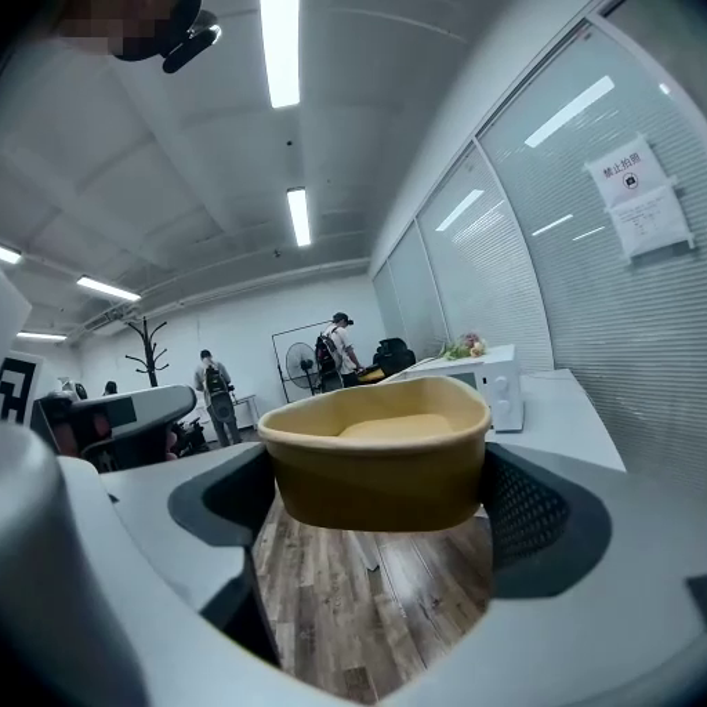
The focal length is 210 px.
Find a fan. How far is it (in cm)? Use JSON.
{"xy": [301, 369], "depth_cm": 382.2}
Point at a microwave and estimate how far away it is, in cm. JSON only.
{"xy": [495, 374], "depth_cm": 64.0}
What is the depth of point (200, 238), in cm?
305.3
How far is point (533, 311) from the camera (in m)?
1.166
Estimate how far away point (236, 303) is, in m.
4.050
